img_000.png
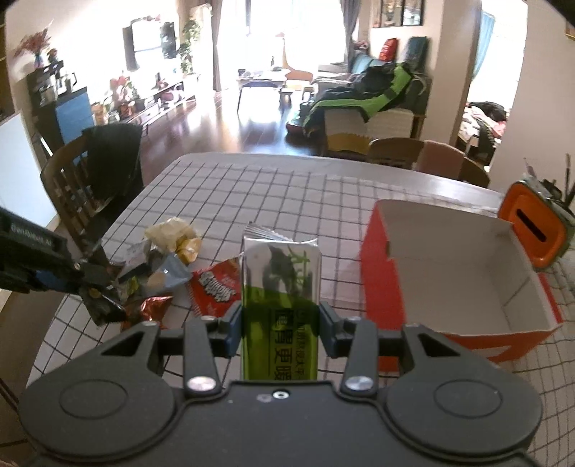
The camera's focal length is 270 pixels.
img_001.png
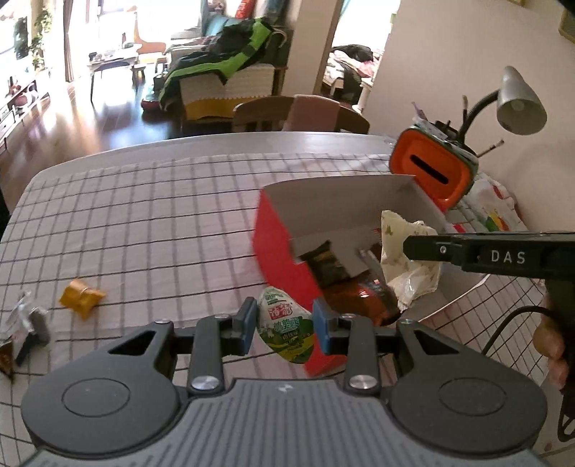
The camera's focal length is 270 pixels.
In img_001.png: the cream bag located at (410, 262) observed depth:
0.19 m
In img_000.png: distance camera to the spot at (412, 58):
1.67 m
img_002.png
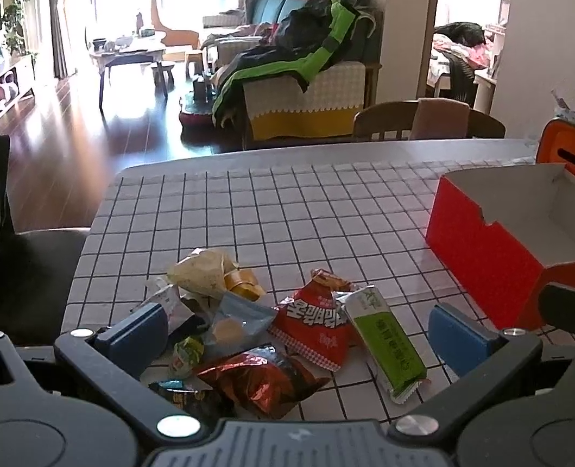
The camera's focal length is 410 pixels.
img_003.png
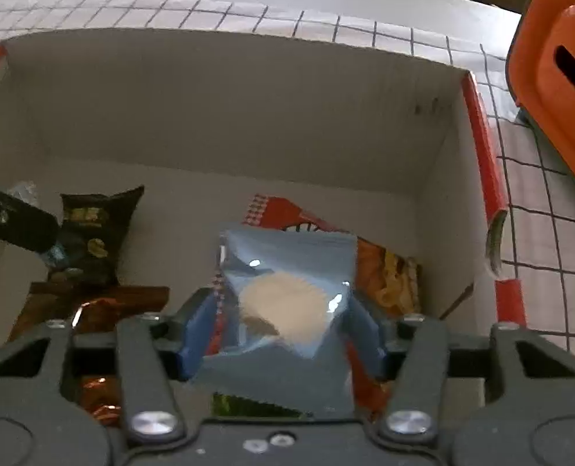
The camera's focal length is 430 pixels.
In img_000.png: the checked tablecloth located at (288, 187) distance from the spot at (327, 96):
1.56 m
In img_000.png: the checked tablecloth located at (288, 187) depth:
0.58 m
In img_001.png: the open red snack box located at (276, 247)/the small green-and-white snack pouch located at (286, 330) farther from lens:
The open red snack box
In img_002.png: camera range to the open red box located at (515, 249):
0.39 m
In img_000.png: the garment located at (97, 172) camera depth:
0.95 m
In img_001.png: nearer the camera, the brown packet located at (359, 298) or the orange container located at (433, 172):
The brown packet
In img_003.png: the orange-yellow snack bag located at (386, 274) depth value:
0.21 m
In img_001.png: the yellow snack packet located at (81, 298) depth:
0.27 m
